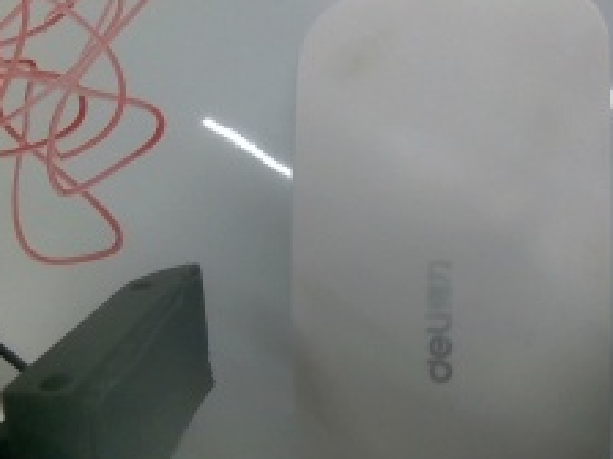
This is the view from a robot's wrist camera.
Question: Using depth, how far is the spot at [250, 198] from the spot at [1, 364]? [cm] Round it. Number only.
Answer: 11

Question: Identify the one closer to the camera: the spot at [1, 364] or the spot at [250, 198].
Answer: spot at [250, 198]

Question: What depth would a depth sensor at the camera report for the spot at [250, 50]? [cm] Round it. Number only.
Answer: 15

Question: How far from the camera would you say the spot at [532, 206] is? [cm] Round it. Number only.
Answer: 12

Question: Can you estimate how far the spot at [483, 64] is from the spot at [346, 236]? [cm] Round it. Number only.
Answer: 5

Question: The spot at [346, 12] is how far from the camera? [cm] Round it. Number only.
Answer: 14

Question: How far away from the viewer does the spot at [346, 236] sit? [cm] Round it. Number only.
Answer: 13

